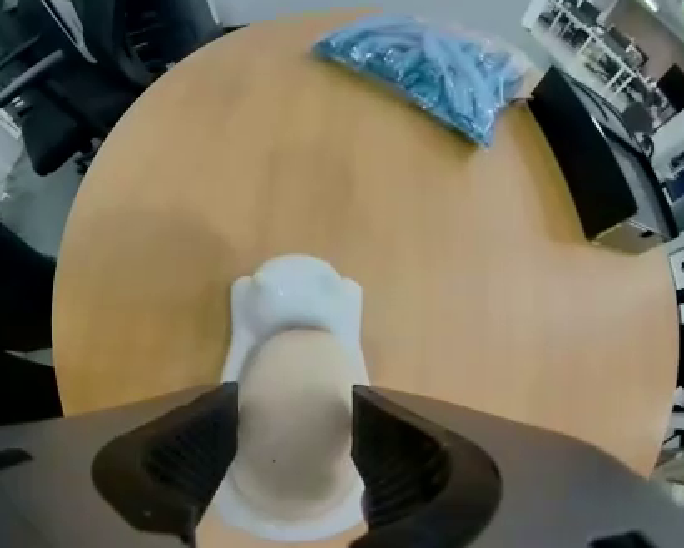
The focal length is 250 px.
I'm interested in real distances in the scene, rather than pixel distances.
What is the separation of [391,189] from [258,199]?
120 mm

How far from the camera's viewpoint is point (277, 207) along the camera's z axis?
0.20 m

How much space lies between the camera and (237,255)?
0.610 ft

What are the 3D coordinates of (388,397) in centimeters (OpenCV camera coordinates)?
(1.8, 4.6, 9.0)

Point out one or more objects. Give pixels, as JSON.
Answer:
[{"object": "white moulded tray", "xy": [293, 287]}]

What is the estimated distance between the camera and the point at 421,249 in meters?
0.21

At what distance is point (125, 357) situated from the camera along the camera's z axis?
0.15m

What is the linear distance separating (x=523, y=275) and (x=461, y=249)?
0.07m

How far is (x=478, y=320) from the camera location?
203 mm

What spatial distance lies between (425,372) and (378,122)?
0.24 meters

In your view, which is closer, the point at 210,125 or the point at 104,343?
the point at 104,343

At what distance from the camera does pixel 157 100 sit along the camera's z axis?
21.4cm

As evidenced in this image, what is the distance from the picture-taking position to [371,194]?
21.9cm

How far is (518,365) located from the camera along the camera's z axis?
0.20 meters

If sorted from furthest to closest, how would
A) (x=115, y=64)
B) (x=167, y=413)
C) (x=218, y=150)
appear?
(x=115, y=64)
(x=218, y=150)
(x=167, y=413)

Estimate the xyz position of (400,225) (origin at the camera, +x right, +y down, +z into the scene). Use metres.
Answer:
(0.051, -0.041, 0.214)

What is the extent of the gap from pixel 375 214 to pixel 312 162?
7.6 cm
